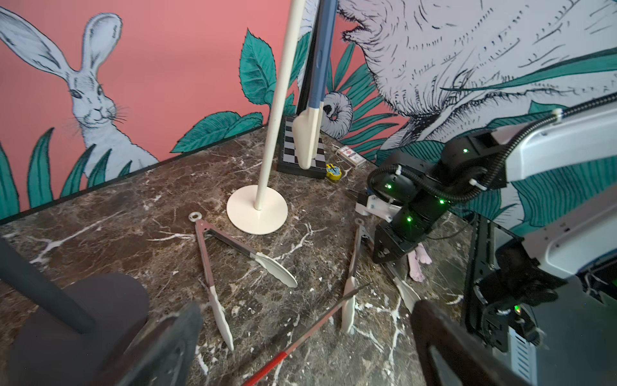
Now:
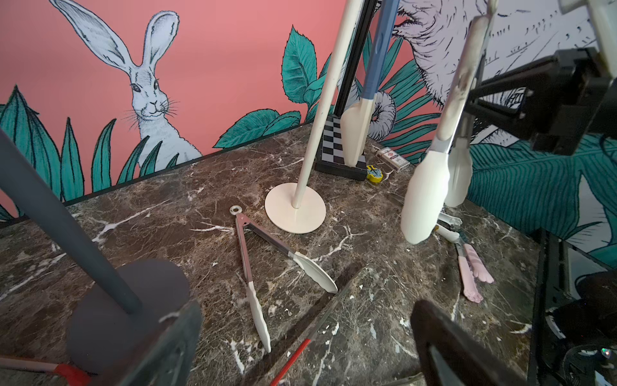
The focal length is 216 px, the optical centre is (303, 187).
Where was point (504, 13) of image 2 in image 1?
[437, 26]
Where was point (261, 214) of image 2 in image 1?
[223, 218]
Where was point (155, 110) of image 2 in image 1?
[100, 117]
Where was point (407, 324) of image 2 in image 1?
[361, 308]
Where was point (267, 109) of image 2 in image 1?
[226, 111]
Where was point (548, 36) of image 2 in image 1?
[470, 48]
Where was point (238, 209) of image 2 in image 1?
[198, 216]
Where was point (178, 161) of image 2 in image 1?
[132, 169]
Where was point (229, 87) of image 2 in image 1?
[184, 90]
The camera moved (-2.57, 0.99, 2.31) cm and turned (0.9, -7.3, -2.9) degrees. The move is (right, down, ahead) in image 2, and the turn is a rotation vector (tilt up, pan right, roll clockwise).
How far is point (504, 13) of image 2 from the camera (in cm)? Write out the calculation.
In image 1: (437, 26)
Lens distortion: small, but non-square pixels can throw off triangulation
Estimated depth ≈ 51.0 cm
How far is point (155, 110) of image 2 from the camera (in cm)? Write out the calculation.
In image 1: (100, 117)
Lens distortion: small
Corrected for the turn = (100, 117) rotated by (-0.9, 7.3, 2.9) degrees = (150, 119)
Shift in y = 119 - 110 = 9 px, too small to triangulate
Estimated depth ≈ 45.2 cm
